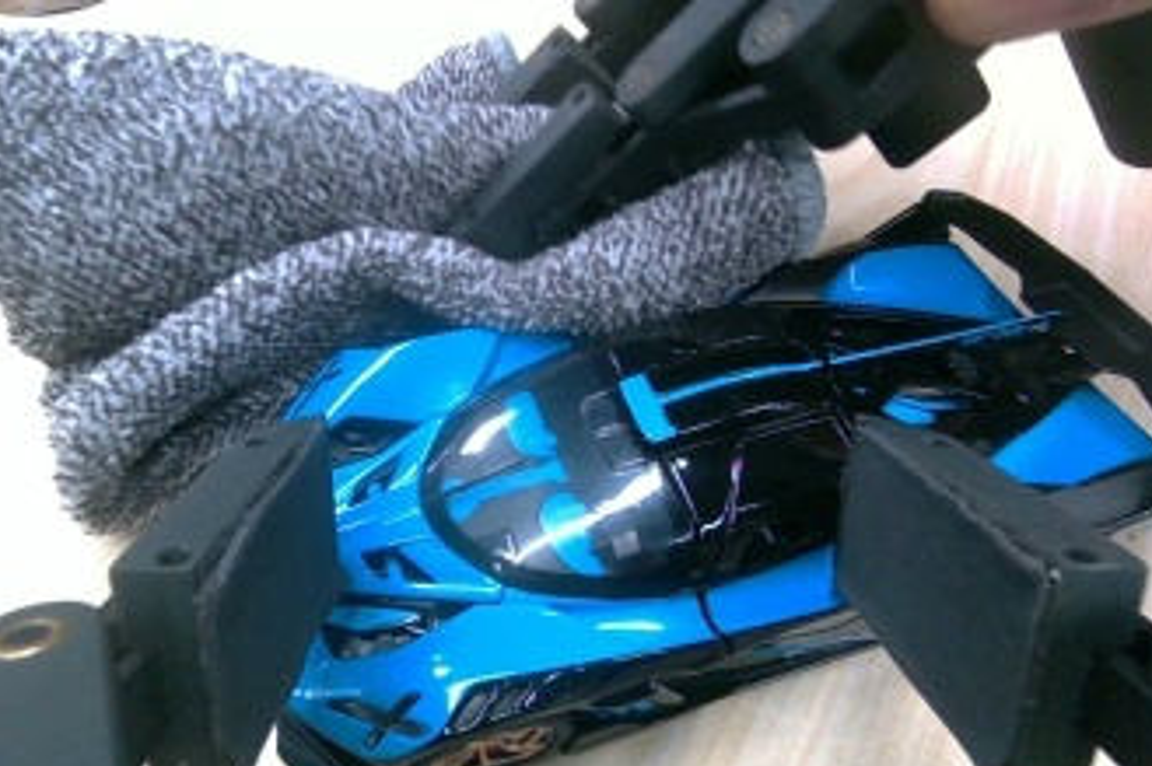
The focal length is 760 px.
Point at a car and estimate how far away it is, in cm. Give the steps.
Position in the image: (590, 480)
Endpoints: (668, 318), (789, 668)
Size in the image = sqrt((789 - 668)^2 + (668 - 318)^2) = 370 px
Actual size ≈ 5.5 cm
Distance = focal length * actual size / size in the image = 760 * 5.5 / 370 = 11.3 cm
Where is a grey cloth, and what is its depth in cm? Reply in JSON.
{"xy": [187, 197], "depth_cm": 11.6}
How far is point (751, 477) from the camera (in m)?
0.102
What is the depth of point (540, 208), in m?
0.129
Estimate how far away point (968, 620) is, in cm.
7.0
